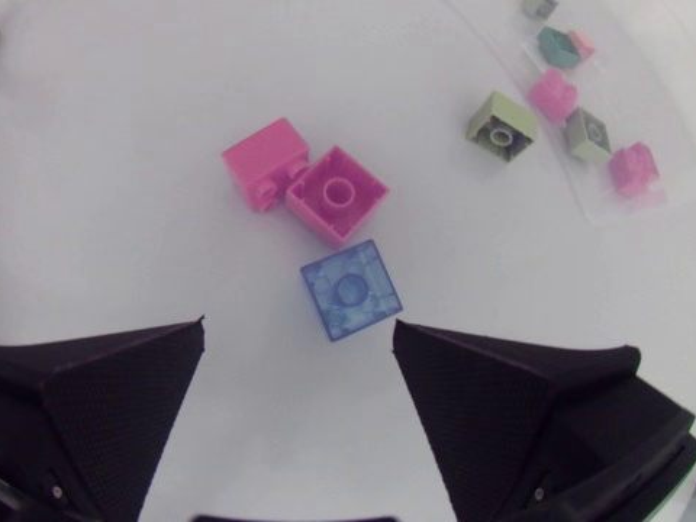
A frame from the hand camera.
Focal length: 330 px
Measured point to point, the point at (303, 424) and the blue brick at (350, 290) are 6.6cm apart.
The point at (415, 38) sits 18.9cm from the camera.
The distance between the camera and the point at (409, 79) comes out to 17.9cm.
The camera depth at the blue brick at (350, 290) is 12.9cm.
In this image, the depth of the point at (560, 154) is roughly 19.1cm.
